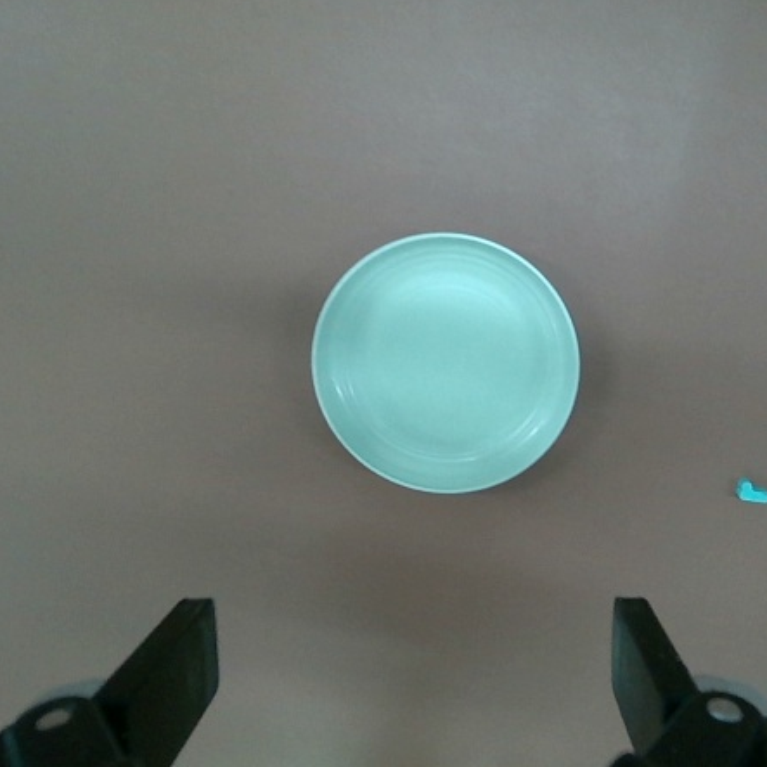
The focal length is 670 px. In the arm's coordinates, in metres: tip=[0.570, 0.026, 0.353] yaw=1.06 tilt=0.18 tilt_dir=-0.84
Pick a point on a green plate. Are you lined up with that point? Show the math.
Green plate: pixel (447, 359)
Where the gripper would land: (471, 321)
Gap right in the image ≈ -0.019 m
Gap up in the image ≈ -0.029 m
Image right, in the arm's axes = (cos(yaw), sin(yaw)) = (cos(1.06), sin(1.06)) = (0.489, 0.872)
Image up, in the arm's axes = (-sin(yaw), cos(yaw)) = (-0.872, 0.489)
Move = gap right * image right + gap up * image up = -0.019 * (0.489, 0.872) + (-0.029) * (-0.872, 0.489) = (0.016, -0.031) m
Goal = tip + move = (0.570, 0.026) + (0.016, -0.031) = (0.586, -0.005) m
Distance to move = sqrt(0.016^2 + (-0.031)^2) = 0.035 m
Lined up (within 0.02 m)? 0.035 >= 0.02, so no
